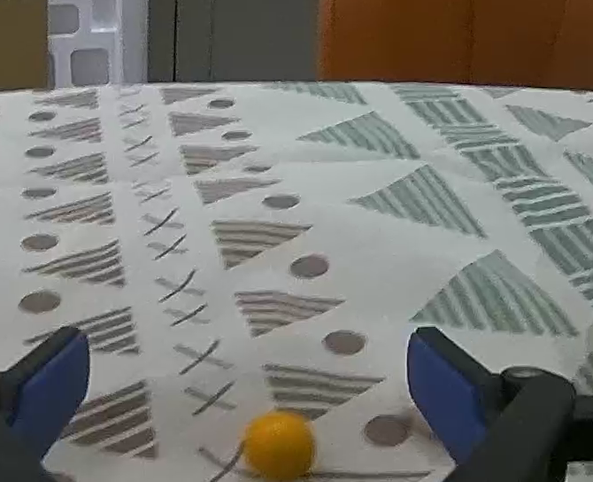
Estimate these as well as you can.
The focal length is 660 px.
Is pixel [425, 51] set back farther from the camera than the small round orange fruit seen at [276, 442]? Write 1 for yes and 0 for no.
1
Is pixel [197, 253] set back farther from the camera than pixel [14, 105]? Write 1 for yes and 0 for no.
0
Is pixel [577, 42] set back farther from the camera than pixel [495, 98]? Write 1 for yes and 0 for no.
1
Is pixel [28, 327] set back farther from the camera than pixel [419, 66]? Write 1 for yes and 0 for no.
0
